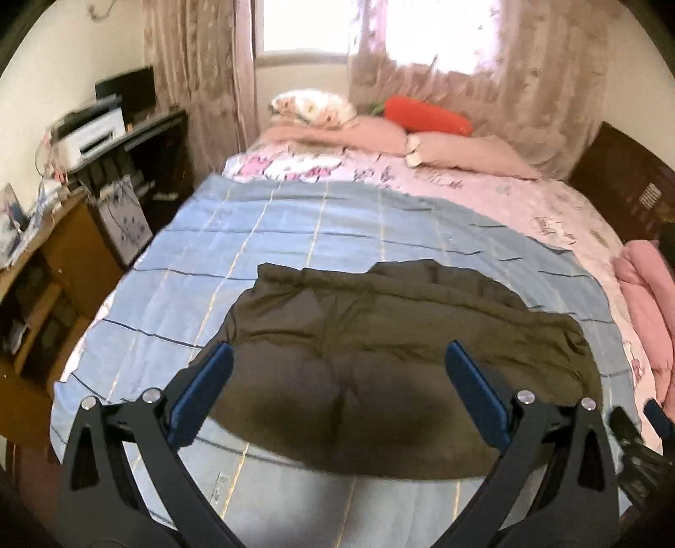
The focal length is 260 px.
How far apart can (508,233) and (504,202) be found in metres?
0.252

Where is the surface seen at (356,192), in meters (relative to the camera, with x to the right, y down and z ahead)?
(0.055, -0.224, 0.740)

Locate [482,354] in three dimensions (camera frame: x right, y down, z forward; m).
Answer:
(0.170, 0.101, 0.258)

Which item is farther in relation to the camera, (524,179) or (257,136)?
(257,136)

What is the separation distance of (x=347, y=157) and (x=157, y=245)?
782 millimetres

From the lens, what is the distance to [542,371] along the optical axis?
253 mm

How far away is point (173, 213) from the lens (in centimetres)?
152.0

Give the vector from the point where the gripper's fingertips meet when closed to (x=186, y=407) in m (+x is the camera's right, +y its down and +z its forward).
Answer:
(-0.050, 0.012, -0.064)

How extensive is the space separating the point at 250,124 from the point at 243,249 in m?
1.214

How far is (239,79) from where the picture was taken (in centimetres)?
113.4

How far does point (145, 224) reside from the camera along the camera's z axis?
1.256 meters

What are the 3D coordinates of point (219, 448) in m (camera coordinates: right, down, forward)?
(-0.170, 0.258, 0.275)

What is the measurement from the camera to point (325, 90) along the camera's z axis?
123.0 cm

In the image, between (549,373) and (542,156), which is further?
(542,156)

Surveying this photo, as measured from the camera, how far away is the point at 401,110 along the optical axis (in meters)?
1.127

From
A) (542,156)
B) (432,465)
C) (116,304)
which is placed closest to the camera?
(432,465)

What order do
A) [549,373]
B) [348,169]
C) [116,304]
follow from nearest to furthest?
[549,373] < [116,304] < [348,169]

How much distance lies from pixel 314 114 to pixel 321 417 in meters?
1.132

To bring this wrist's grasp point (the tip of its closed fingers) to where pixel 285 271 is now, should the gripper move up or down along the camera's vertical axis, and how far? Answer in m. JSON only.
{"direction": "up", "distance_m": 0.031}

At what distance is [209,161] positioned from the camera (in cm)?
149.2

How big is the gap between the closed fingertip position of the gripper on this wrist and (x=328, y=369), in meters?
0.157

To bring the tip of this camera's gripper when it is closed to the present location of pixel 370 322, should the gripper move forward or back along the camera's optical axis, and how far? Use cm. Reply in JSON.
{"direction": "forward", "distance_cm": 16.0}

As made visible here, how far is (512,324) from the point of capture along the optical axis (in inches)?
11.29

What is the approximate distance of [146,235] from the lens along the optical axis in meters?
1.283

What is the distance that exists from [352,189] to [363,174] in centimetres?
16.5

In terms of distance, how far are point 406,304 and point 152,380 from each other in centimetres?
42.4

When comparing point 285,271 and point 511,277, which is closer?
point 285,271
